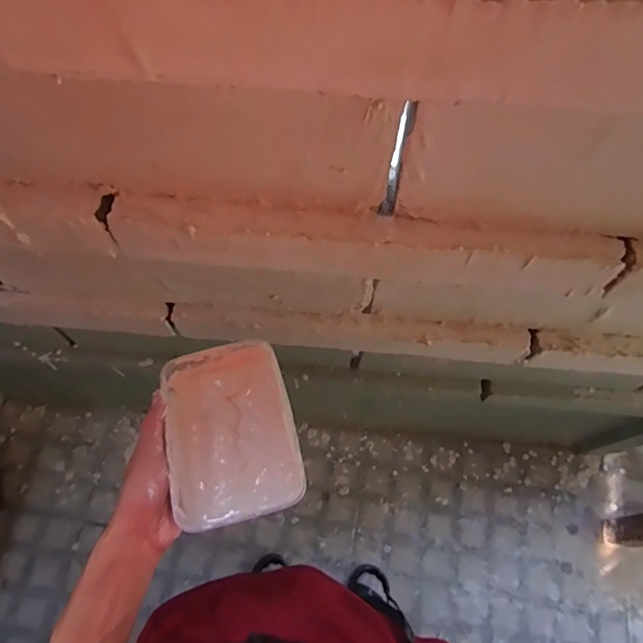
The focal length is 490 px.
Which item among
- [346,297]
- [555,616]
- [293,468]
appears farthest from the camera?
[555,616]

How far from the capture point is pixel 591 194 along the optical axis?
525 mm

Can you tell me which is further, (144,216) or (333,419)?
(333,419)

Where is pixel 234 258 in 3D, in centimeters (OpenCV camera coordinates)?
(-10.6, -7.8, 60.5)

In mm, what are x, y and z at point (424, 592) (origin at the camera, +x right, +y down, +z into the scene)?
(293, 776, 1409)

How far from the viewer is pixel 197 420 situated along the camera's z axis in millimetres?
490

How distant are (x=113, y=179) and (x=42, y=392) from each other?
1231 mm

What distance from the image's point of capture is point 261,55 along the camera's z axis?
1.191 feet

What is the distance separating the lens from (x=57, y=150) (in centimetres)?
54.5

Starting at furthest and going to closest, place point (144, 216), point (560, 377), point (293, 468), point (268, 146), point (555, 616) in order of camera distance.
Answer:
1. point (555, 616)
2. point (560, 377)
3. point (144, 216)
4. point (268, 146)
5. point (293, 468)

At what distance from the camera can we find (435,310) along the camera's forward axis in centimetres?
82.2

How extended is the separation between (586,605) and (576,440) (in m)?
0.47

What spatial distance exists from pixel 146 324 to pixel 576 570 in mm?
1414

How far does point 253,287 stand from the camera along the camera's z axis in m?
0.78

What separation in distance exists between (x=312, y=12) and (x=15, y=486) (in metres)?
1.57

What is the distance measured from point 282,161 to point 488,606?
1.41m

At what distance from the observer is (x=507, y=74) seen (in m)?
0.36

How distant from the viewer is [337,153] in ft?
1.64

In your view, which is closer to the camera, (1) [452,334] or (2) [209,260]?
(2) [209,260]

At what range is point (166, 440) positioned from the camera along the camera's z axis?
44.5 cm

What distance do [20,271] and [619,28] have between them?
2.792ft

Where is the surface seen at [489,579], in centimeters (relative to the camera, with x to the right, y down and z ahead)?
(49.3, 75.4, 144.3)
